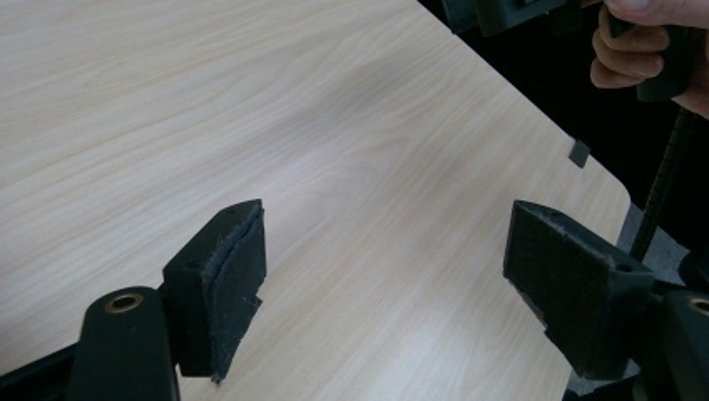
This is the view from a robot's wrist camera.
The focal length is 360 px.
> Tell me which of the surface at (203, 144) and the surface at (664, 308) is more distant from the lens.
surface at (203, 144)
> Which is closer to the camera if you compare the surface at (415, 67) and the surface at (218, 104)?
surface at (218, 104)
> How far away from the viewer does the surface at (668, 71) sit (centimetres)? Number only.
21.7
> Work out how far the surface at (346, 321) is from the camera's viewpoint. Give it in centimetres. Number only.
25.0
